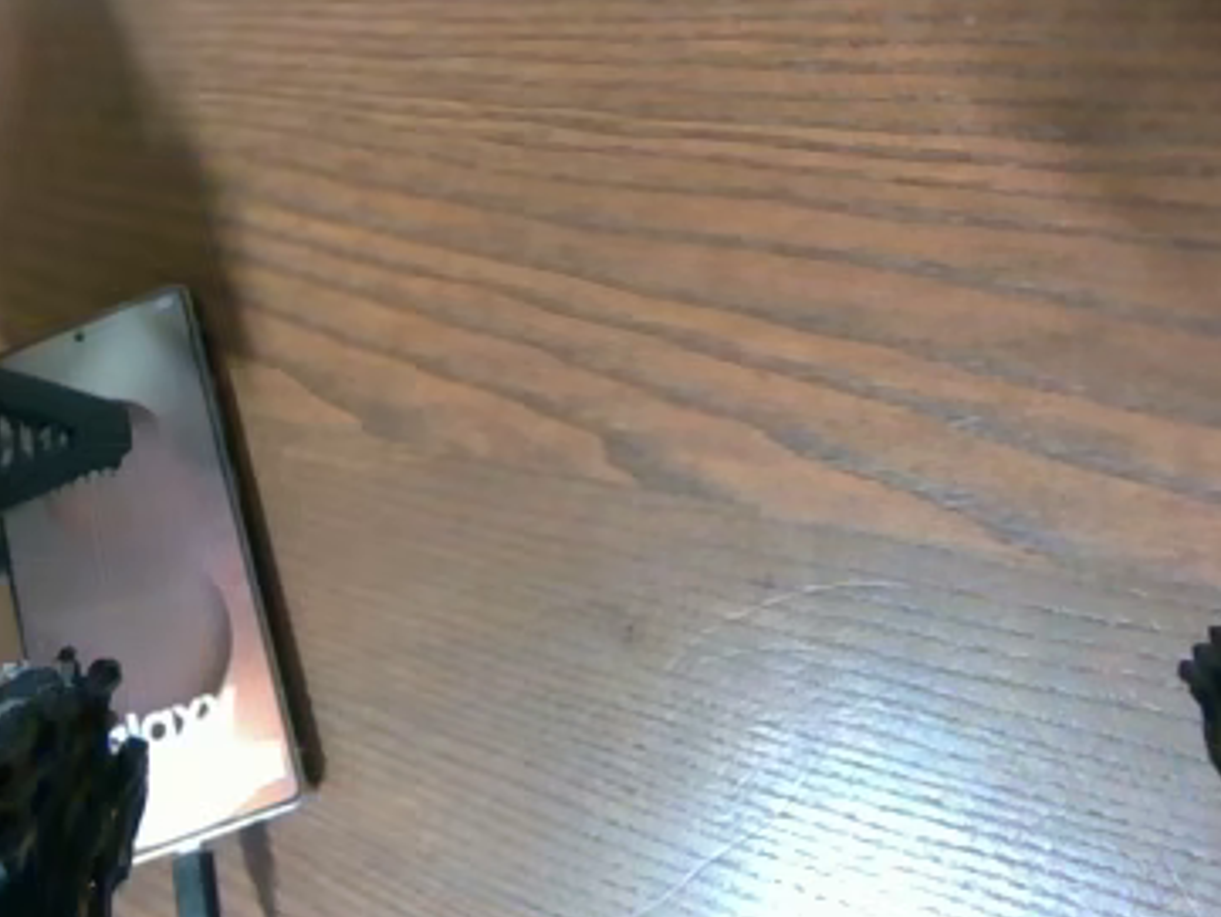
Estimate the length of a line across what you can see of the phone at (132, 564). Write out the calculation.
Physical span: about 16.3 cm
Edge pixels: (70, 332), (207, 838)
Apparent span = sqrt((207 - 70)^2 + (838 - 332)^2) = 524 px
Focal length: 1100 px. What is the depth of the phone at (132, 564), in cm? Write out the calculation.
Distance = focal length * physical span / apparent span = 1100 * 16.3 / 524 = 34.2 cm
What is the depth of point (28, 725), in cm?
8.3
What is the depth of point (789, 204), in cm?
26.3
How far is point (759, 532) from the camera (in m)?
0.258
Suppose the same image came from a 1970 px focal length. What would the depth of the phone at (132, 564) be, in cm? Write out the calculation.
Distance = focal length * physical span / apparent span = 1970 * 16.3 / 524 = 61.3 cm
